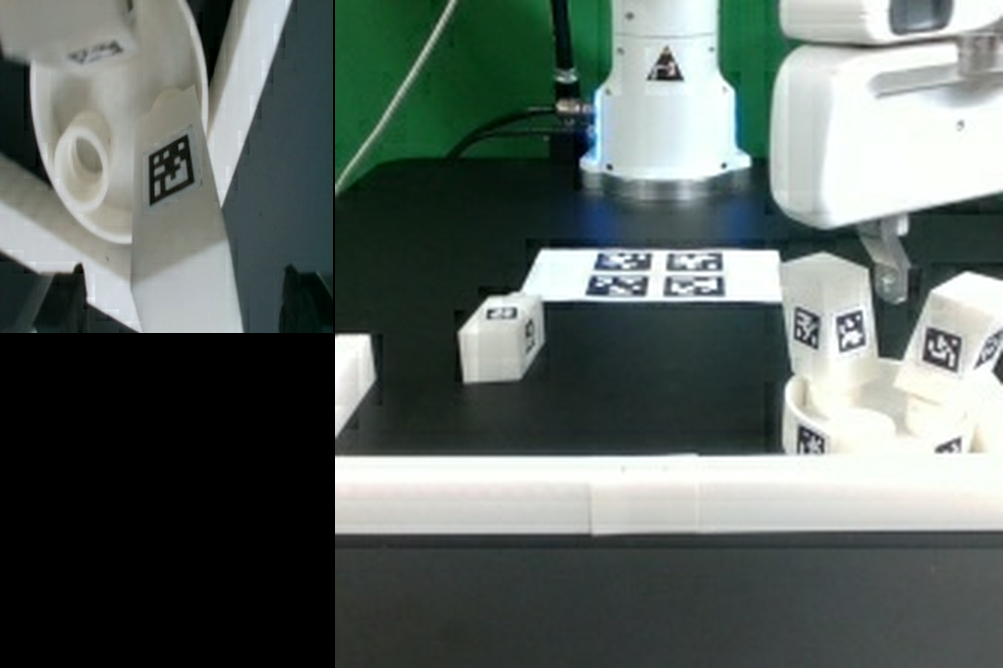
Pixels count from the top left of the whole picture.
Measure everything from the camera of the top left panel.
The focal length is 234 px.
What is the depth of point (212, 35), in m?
0.158
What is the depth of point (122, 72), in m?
0.155
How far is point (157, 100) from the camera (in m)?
0.156
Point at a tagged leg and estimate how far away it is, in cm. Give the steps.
Position in the image: (179, 223)
Endpoints: (133, 222), (218, 208)
Size in the image = √((218 - 133)² + (222 - 208)²) = 86 px
Physical size ≈ 3.6 cm
Depth = focal length · physical size / size in the image = 234 · 3.6 / 86 = 9.8 cm
